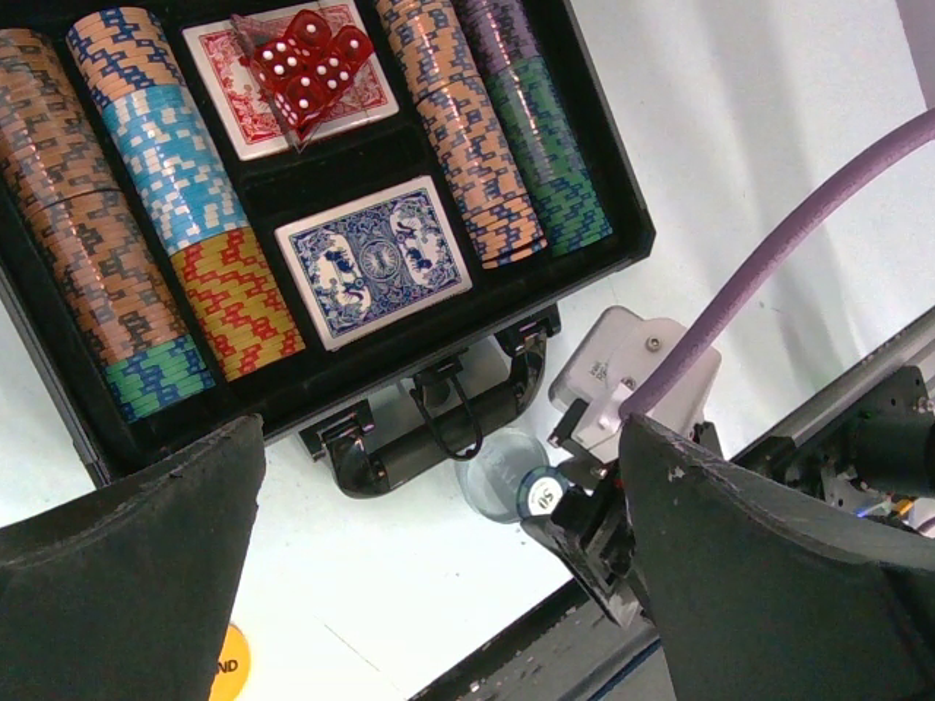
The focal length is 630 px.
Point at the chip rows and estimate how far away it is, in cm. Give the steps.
Position in the image: (173, 190)
Edge pixels: (144, 206), (224, 169)
Span in pixels = √((224 - 144)² + (206 - 169)²) = 88 px
True span ≈ 3.7 cm
Distance = focal length · true span / span in pixels = 630 · 3.7 / 88 = 26.5 cm
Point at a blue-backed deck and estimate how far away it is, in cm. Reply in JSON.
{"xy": [377, 260], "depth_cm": 32.6}
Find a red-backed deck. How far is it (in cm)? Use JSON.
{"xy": [238, 95], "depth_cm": 30.2}
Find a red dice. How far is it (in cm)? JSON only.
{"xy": [307, 66], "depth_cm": 29.0}
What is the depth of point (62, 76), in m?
0.260
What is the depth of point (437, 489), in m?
0.364
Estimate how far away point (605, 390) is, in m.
0.215
